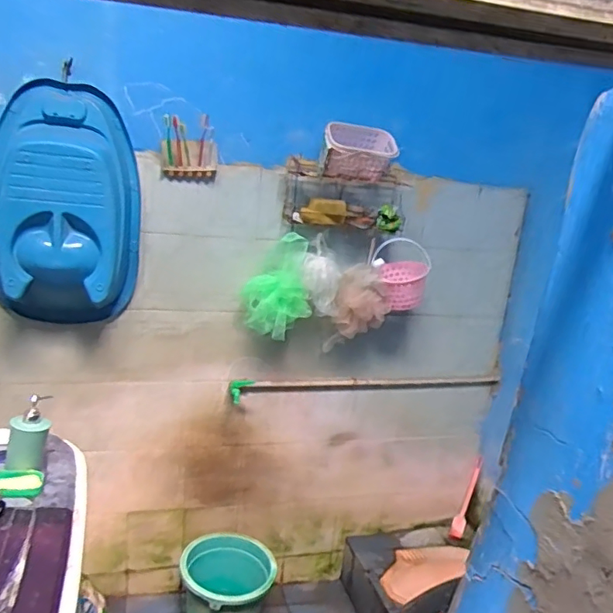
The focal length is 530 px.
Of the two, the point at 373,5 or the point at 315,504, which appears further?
the point at 315,504

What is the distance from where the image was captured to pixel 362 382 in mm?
2035

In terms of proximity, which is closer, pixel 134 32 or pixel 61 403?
pixel 134 32

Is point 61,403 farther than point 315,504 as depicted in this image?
No

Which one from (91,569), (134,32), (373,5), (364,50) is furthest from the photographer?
(91,569)

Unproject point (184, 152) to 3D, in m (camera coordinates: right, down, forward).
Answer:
(-0.366, -0.460, 1.588)

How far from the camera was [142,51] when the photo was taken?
1.51 metres

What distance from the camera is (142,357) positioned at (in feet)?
5.91

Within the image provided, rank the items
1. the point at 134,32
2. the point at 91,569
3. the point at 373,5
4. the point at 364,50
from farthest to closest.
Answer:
the point at 91,569 → the point at 364,50 → the point at 134,32 → the point at 373,5

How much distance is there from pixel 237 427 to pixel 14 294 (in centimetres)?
88.0

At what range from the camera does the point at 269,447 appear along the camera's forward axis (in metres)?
2.02

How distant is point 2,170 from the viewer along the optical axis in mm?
1335

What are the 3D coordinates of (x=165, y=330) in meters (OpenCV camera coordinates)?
(-0.484, 0.083, 1.792)

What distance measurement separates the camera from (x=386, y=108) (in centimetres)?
177.6

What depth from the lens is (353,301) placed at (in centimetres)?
173.9

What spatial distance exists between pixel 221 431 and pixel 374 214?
939 mm

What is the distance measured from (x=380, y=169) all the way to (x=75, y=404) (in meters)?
1.27

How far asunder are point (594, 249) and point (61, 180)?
1.48 m

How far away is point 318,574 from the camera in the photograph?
2.20 m

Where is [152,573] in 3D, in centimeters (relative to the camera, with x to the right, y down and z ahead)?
(-59.9, 103.6, 200.4)

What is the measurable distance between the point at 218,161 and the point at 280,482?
122.3cm

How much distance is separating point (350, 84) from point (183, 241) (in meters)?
0.73

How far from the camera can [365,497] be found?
2144 millimetres
